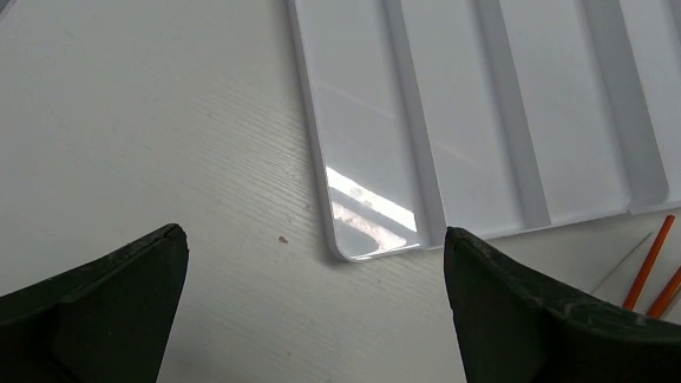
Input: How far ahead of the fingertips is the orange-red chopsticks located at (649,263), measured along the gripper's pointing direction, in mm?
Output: Approx. 111 mm.
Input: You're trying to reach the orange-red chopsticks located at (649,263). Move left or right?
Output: The answer is right.
